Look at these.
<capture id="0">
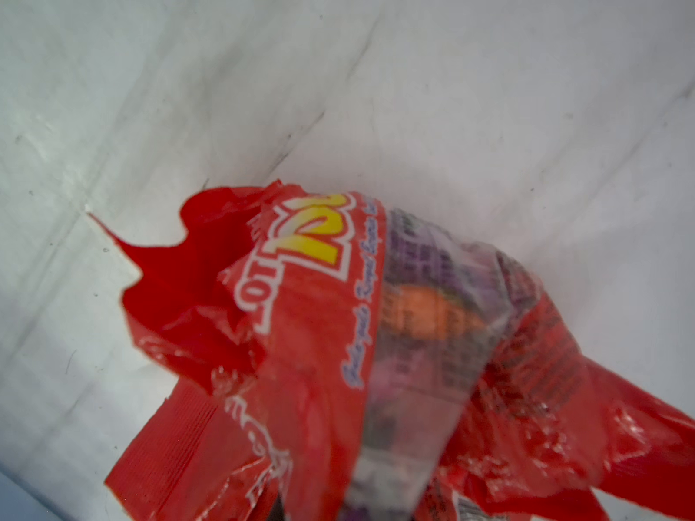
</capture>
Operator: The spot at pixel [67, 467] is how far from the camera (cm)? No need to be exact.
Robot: 15 centimetres
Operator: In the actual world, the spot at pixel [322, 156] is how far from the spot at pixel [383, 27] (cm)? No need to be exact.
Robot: 4 centimetres
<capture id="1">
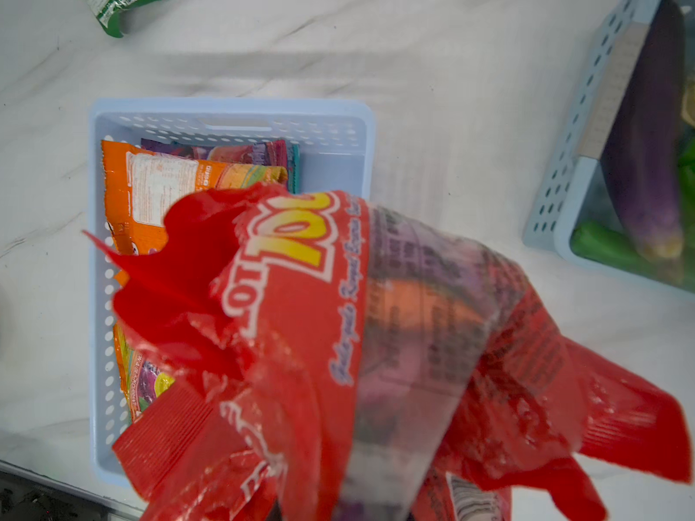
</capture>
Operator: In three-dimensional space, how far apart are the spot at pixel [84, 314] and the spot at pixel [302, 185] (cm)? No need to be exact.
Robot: 33 centimetres
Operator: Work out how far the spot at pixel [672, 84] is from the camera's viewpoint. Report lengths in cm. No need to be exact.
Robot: 22 centimetres
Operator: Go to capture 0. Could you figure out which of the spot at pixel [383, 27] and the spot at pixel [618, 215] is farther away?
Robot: the spot at pixel [618, 215]
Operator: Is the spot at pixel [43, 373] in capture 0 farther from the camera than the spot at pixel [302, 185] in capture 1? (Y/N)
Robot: N
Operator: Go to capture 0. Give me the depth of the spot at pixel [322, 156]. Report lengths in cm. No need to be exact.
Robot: 10 centimetres
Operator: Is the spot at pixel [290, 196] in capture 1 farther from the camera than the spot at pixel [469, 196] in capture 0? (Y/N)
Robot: N
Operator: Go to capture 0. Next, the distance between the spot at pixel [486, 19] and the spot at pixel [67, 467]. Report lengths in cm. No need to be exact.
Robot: 26 centimetres
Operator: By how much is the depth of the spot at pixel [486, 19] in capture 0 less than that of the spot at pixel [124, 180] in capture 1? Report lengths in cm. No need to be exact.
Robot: 18 centimetres
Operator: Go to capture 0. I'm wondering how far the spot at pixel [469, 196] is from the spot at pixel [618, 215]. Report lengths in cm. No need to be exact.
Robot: 6 centimetres
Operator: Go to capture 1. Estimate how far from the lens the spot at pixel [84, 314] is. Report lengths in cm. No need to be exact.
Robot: 36 centimetres
